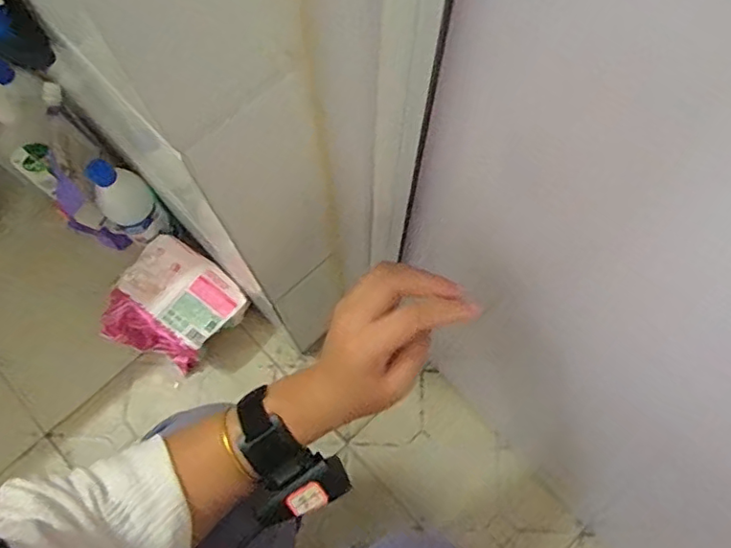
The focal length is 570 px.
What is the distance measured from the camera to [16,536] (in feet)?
1.028

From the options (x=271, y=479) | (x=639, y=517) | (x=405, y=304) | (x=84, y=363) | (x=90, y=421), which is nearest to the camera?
(x=405, y=304)

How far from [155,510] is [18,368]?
696 mm

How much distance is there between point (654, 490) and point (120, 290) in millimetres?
766

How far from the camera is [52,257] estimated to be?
0.938 metres

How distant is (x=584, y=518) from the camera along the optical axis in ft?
2.567

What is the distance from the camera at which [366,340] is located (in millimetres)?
374

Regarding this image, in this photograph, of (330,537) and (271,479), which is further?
(330,537)

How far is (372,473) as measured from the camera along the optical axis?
2.650 feet

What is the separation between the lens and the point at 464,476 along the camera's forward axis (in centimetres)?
79.9

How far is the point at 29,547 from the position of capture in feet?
1.025

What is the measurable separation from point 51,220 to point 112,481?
656mm

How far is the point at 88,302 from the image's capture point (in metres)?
0.946

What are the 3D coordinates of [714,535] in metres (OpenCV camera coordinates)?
(0.439, 0.329, 0.720)

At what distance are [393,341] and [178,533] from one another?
0.653 ft

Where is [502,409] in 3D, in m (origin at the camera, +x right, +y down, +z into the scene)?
(0.197, 0.195, 0.822)

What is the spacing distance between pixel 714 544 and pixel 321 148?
0.720 meters

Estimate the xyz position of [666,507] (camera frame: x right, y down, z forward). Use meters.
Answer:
(0.394, 0.306, 0.750)

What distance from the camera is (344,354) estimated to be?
385mm

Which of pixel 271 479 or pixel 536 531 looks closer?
pixel 271 479

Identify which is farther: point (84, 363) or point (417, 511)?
point (84, 363)

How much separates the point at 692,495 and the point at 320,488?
0.566m

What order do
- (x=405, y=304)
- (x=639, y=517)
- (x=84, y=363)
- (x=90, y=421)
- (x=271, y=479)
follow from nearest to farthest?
(x=405, y=304), (x=271, y=479), (x=639, y=517), (x=90, y=421), (x=84, y=363)
